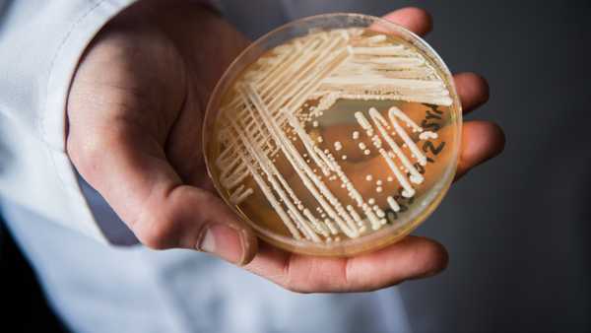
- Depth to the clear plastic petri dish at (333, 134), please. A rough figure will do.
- It's about 28 cm away.
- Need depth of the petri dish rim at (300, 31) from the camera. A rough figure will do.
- That's 31 cm.
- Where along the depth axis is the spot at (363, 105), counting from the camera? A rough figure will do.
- Looks like 28 cm.
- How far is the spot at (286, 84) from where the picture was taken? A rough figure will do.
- Somewhere near 30 cm.
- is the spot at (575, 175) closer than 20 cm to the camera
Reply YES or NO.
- NO
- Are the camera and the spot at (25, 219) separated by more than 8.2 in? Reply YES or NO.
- YES
